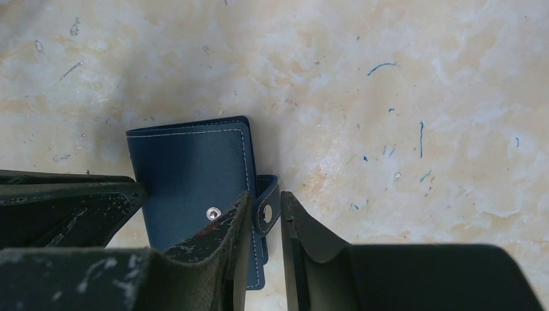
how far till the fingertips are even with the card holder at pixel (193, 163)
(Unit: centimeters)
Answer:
2.1cm
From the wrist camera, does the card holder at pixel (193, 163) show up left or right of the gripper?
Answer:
left
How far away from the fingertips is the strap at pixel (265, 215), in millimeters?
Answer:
18mm
